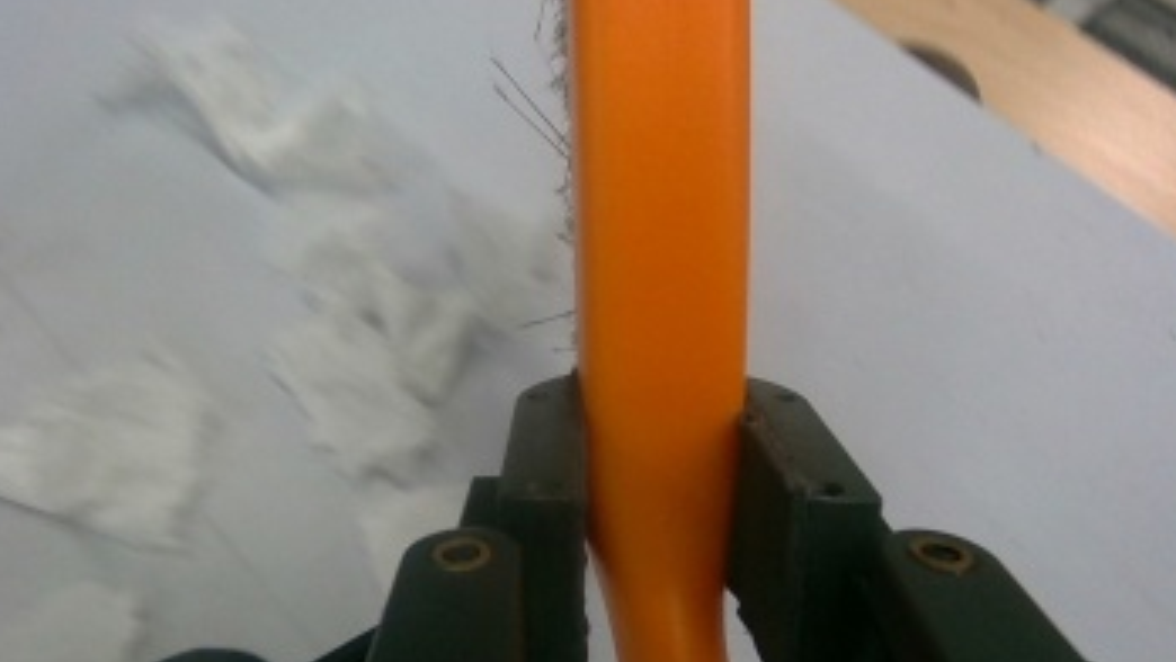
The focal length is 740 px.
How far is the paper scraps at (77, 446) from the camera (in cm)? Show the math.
Actual size: about 4.3 cm
Opposite edges: (60, 516), (97, 369)
Size in pixels = sqrt((97 - 60)^2 + (516 - 369)^2) = 152 px
Distance = focal length * actual size / size in pixels = 740 * 4.3 / 152 = 20.9 cm
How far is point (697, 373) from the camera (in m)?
0.091
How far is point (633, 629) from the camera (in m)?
0.097
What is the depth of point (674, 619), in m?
0.095
